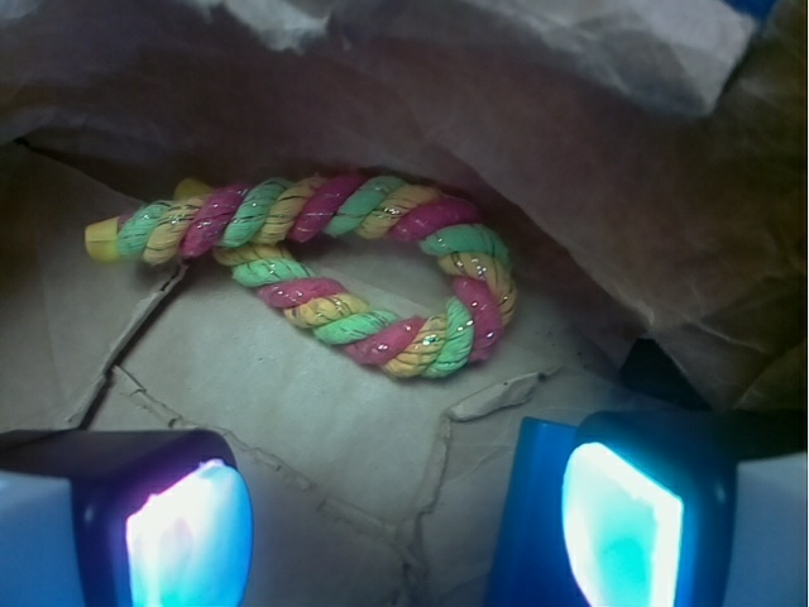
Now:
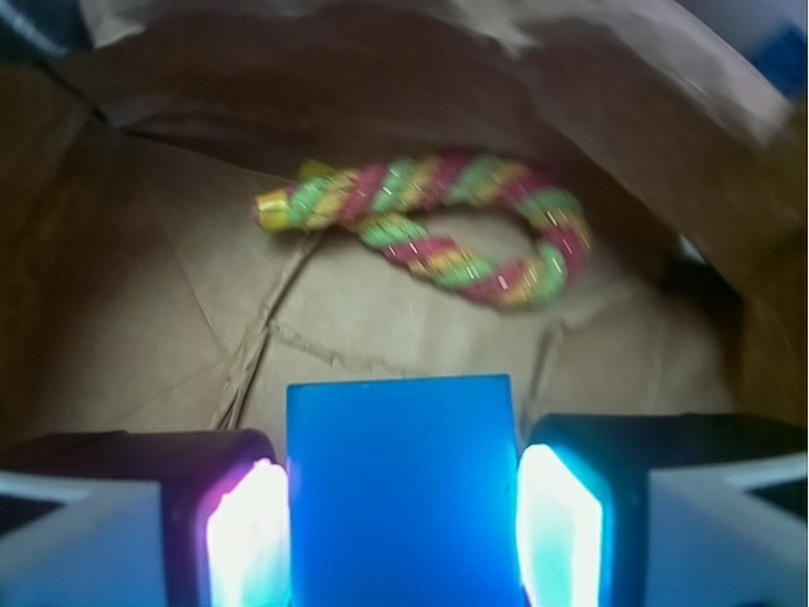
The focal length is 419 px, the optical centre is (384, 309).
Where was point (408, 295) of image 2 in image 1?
[281, 351]
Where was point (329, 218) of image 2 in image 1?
[163, 251]
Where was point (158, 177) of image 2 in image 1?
[46, 196]
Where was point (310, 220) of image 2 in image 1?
[144, 253]
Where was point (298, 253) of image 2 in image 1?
[156, 290]
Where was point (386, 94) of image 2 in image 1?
[255, 105]
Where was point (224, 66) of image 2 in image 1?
[84, 76]
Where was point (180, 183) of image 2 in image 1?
[63, 204]
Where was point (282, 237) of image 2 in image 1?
[143, 269]
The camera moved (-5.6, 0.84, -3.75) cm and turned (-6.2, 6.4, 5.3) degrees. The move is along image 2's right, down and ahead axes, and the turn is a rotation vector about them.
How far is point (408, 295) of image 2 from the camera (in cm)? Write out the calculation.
Match in image 1: (281, 351)
Lens distortion: small
Without the rotation = (281, 351) rotated by (6.2, -6.4, -5.3) degrees = (233, 318)
Disparity in x = 233 - 408 = -175 px
Pixels from centre = 233 - 384 = -151 px
Depth = (focal length * move right - pixels from centre * move ahead) / disparity = (419 * (-5.6) - (-151) * (-3.75)) / (-175) = (-2346.4 - 566.25) / (-175) = -2912.65 / (-175) = 16.6 cm
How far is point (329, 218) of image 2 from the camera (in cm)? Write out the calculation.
Match in image 1: (163, 251)
Lens distortion: small
Without the rotation = (163, 251) rotated by (6.2, -6.4, -5.3) degrees = (87, 223)
Disparity in x = 87 - 329 = -242 px
Pixels from centre = 87 - 384 = -297 px
Depth = (focal length * move right - pixels from centre * move ahead) / disparity = (419 * (-5.6) - (-297) * (-3.75)) / (-242) = (-2346.4 - 1113.75) / (-242) = -3460.15 / (-242) = 14.3 cm
